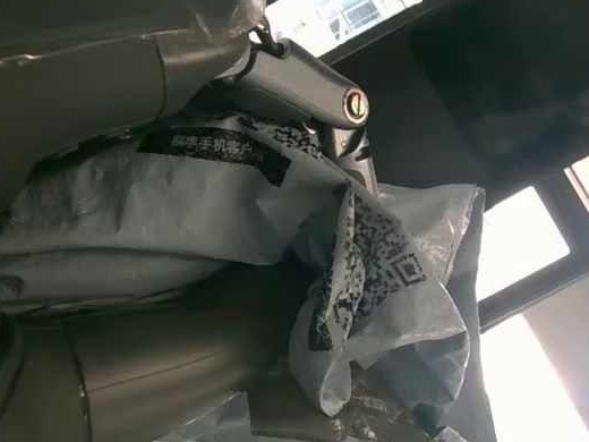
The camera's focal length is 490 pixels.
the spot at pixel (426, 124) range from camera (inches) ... 13.7
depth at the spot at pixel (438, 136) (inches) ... 13.6
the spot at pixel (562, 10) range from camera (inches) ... 13.7
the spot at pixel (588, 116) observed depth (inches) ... 13.4
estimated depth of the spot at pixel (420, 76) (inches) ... 13.9
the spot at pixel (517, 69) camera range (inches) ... 13.7
